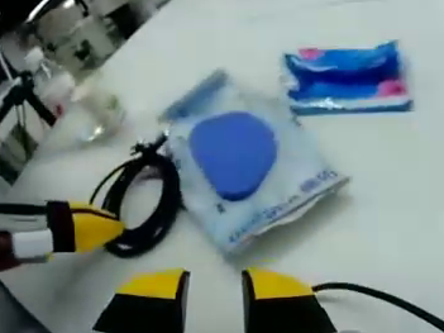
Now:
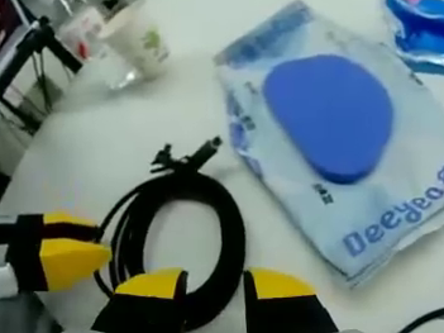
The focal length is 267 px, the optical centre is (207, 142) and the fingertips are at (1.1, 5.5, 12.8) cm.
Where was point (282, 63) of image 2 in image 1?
[204, 120]
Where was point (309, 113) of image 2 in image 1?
[215, 155]
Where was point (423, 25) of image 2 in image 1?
[316, 77]
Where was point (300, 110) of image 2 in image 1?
[210, 154]
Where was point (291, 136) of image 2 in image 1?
[204, 172]
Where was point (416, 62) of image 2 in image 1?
[304, 108]
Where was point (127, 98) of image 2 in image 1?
[93, 148]
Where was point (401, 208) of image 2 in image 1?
[268, 211]
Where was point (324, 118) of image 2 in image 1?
[225, 158]
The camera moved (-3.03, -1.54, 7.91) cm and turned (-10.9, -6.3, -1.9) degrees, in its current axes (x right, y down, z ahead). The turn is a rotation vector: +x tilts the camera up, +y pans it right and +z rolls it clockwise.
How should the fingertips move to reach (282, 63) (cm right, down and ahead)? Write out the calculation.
In image 1: (204, 120)
Lens distortion: too large to triangulate
Estimated depth: about 20.1 cm
Right of the camera: about 6.0 cm
Down from the camera: about -6.3 cm
From the fingertips = (right, down, depth) - fingertips = (6.0, -6.3, 20.1) - (1.1, 5.5, 12.8) = (4.9, -11.8, 7.3) cm
Is that point where the fingertips would close? no
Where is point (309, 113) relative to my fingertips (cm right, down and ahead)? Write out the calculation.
In image 1: (215, 155)
Lens distortion: small
With the camera's turn undone = (215, 155) rotated by (10.9, 6.3, 1.9) degrees = (245, 105)
Parallax in x = 245 - 309 = -64 px
Pixels from centre = 245 - 207 = 38 px
Depth = (focal length * move right - pixels from centre * move ahead) / parallax = (267 * (-3.03) - 38 * 7.91) / (-64) = (-809.01 - 300.58) / (-64) = -1109.59 / (-64) = 17.3 cm
Right of the camera: about 6.9 cm
Down from the camera: about -2.0 cm
From the fingertips = (right, down, depth) - fingertips = (6.9, -2.0, 17.3) - (1.1, 5.5, 12.8) = (5.8, -7.5, 4.5) cm
Is that point where the fingertips would close? no
